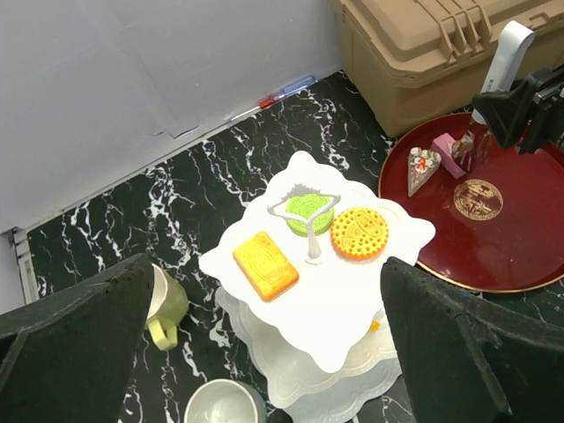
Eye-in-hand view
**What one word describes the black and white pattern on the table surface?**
marbled

**how far point <205, 192> from the wedge slice at <422, 166>
Give it in cm.**
The real-world distance between point <205, 192> and the wedge slice at <422, 166> is approximately 36.4 centimetres.

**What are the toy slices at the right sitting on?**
a dark red round tray

**How much distance separates the camera from point <218, 203> (cm)?**
By my estimate, point <218, 203> is 66.3 centimetres from the camera.

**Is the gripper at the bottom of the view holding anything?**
No, its dark jaws are open with nothing gripped between them.

**Which is the more faraway one, the wedge slice at <422, 166> or point <502, 377>?**
When the wedge slice at <422, 166> and point <502, 377> are compared by camera distance, the farther is the wedge slice at <422, 166>.

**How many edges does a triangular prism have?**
A triangular prism has nine edges.

